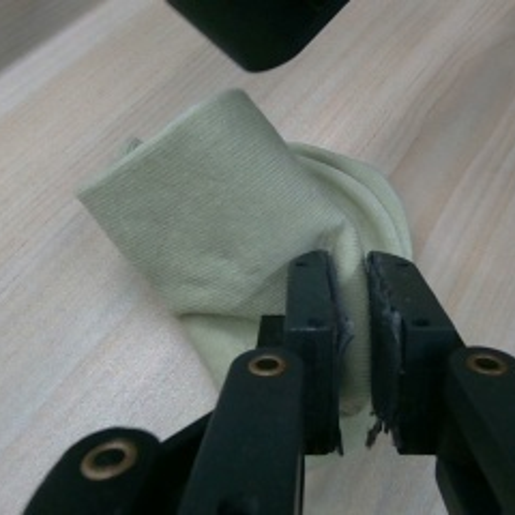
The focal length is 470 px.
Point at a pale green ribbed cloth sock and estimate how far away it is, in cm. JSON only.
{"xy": [222, 200], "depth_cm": 9.5}
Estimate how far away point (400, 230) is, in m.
0.138
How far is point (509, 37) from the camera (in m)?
0.192
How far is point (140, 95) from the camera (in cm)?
16.4
